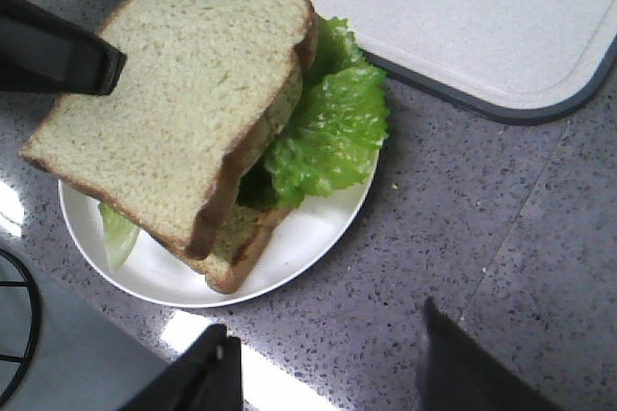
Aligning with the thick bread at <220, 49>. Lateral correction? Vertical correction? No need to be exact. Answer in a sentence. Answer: Go 51 millimeters to the left and 60 millimeters up.
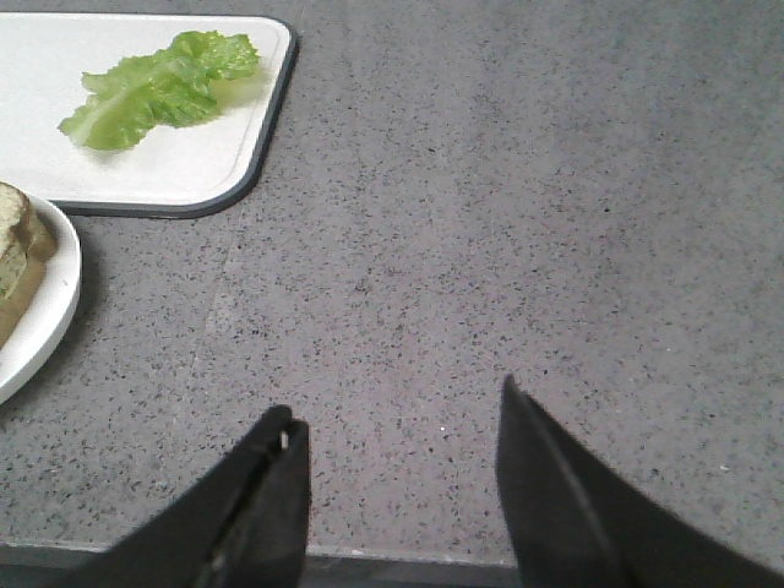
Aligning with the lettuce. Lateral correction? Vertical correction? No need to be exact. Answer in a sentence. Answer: Go 174 millimeters to the left and 46 millimeters up.
